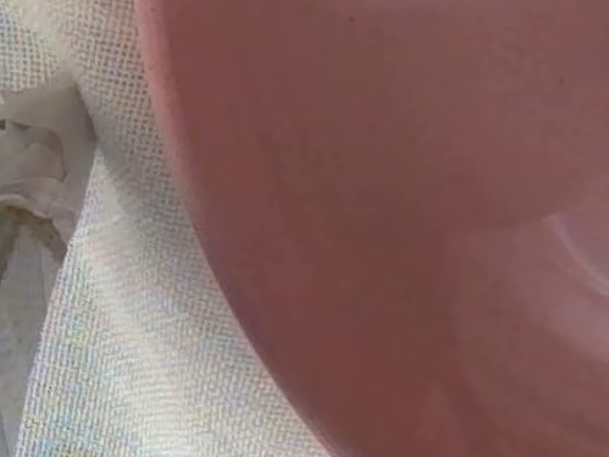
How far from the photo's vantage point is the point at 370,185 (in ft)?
0.426

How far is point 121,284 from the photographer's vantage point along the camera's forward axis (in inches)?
5.06

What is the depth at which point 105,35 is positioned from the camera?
4.62 inches

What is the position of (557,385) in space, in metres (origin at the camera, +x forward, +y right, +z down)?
(0.136, 0.038, 0.023)

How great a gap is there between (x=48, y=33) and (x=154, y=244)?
0.099 feet

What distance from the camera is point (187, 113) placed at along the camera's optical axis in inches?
4.27

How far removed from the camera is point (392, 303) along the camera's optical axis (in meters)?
0.130

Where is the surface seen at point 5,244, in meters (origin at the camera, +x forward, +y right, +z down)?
(0.094, -0.029, 0.001)

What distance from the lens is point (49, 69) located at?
0.392 feet

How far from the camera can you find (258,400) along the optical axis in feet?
0.439

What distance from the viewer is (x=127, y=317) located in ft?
0.429

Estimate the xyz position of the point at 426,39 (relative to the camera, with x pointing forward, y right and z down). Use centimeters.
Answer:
(12.9, 1.8, -2.7)

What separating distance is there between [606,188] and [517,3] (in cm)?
3.2

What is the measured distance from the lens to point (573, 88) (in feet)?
0.443

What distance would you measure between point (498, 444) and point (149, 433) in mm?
50

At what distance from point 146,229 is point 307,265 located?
0.022 meters
